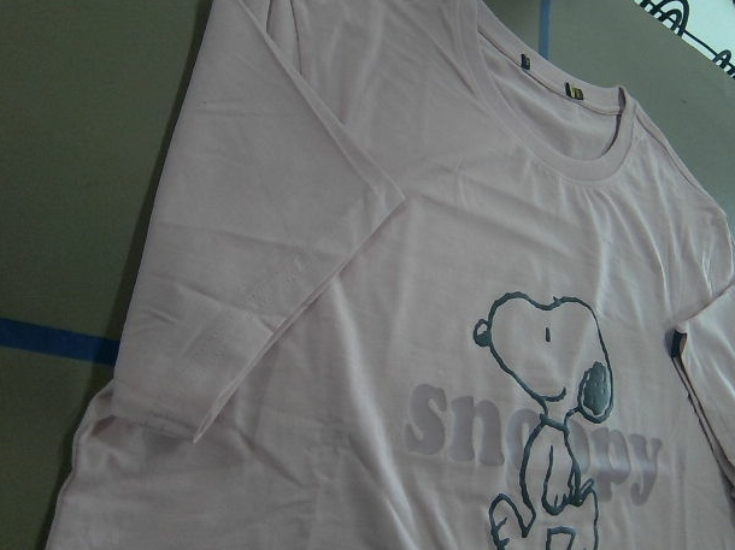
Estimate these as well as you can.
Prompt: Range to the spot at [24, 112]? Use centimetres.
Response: 22.7

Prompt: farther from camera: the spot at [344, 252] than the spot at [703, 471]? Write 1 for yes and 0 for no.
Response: 0

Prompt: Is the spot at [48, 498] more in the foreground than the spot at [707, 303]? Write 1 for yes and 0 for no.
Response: 1

